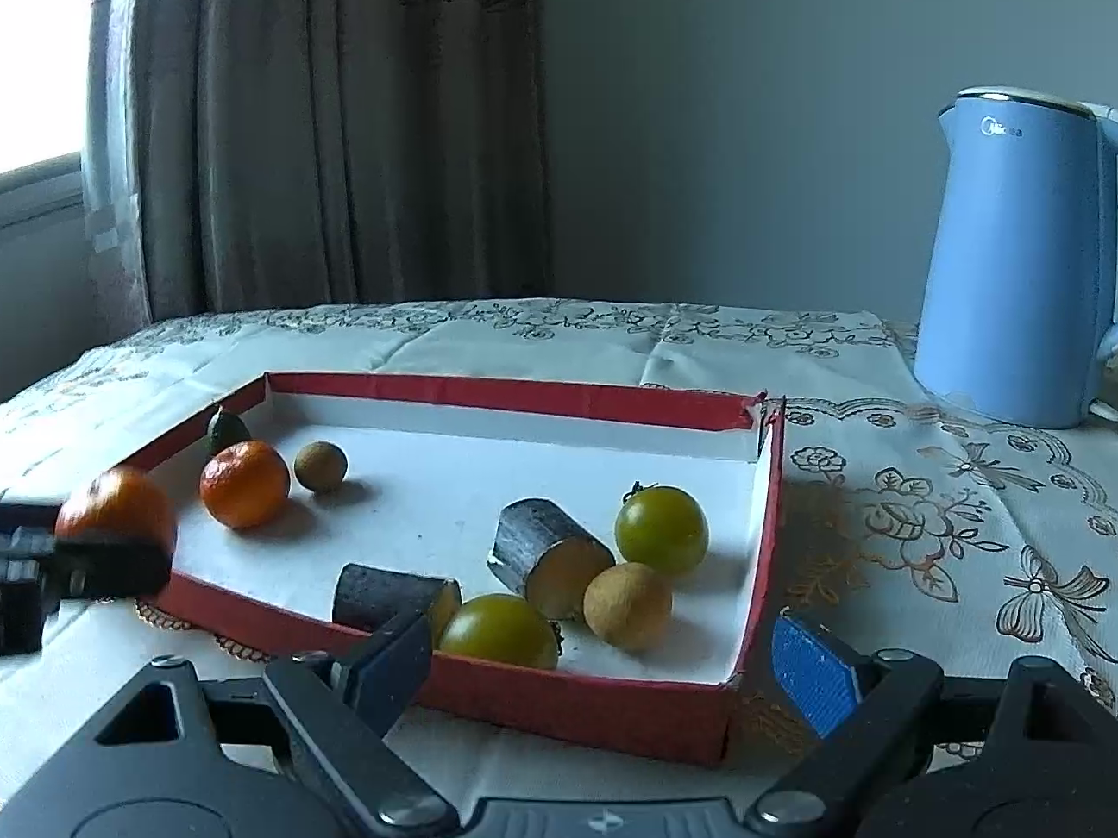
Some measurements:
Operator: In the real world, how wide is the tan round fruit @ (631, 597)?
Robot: 2.9 cm
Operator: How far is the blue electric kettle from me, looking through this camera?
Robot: 36.3 cm
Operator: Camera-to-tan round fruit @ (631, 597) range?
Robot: 20.5 cm
